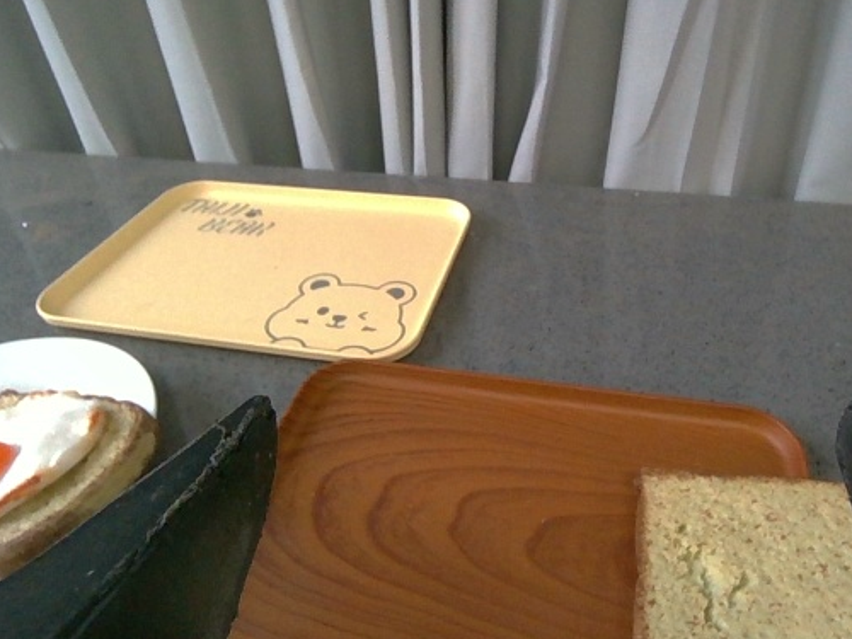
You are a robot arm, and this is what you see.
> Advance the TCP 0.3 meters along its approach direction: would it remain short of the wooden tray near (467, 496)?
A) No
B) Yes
A
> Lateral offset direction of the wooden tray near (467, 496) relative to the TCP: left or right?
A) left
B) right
A
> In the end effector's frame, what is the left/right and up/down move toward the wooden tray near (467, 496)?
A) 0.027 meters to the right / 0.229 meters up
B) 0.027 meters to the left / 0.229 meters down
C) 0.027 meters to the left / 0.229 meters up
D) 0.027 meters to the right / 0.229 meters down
B
